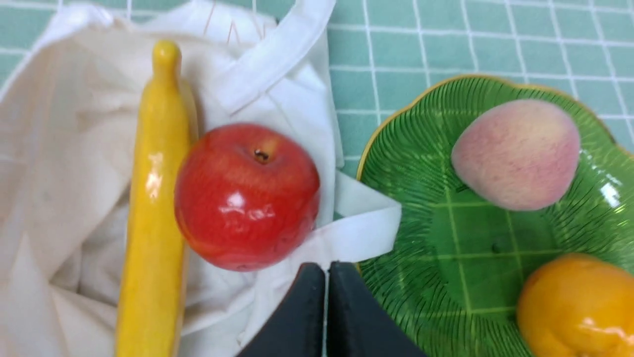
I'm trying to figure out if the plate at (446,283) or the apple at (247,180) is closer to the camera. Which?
The apple
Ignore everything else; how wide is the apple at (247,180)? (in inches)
2.9 inches
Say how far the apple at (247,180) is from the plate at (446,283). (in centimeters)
18.0 centimeters
